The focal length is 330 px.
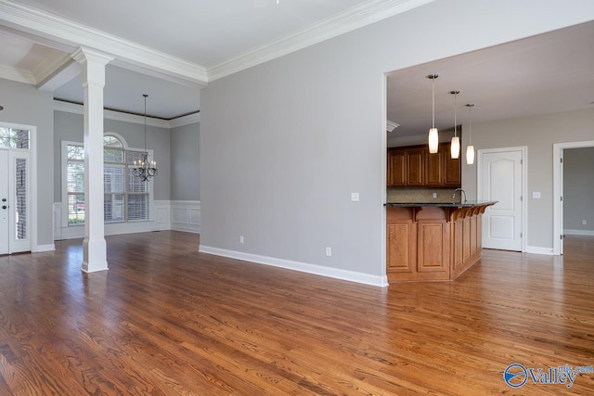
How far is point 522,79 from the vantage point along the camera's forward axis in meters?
4.65

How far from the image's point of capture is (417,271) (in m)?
4.38

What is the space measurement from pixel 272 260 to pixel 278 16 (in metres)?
3.43

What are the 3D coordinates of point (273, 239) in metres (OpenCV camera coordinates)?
(-0.37, 0.65, 5.21)

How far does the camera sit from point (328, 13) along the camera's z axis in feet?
13.7

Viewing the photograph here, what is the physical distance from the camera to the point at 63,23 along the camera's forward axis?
4.36 m

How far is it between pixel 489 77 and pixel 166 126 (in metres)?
8.77

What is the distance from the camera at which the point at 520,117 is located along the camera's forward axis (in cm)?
671

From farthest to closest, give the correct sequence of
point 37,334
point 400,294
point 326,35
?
1. point 326,35
2. point 400,294
3. point 37,334

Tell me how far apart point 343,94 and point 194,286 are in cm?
308

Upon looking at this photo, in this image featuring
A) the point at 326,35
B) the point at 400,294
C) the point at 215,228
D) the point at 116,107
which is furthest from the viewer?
the point at 116,107

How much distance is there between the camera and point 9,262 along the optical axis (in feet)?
18.0

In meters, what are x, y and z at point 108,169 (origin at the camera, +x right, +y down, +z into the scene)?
(-5.18, -0.79, 9.17)

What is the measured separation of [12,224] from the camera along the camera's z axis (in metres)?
6.29

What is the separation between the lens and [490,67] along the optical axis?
4.21 meters

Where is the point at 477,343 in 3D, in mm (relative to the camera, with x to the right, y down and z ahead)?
(1366, 1103, 2529)

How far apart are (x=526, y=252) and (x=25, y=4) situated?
888 cm

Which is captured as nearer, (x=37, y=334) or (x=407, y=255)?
(x=37, y=334)

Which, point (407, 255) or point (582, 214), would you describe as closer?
point (407, 255)

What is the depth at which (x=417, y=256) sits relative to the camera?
14.4 feet

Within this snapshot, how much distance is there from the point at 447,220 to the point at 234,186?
340cm

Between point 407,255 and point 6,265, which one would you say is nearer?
point 407,255

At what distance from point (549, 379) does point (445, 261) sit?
2410 mm
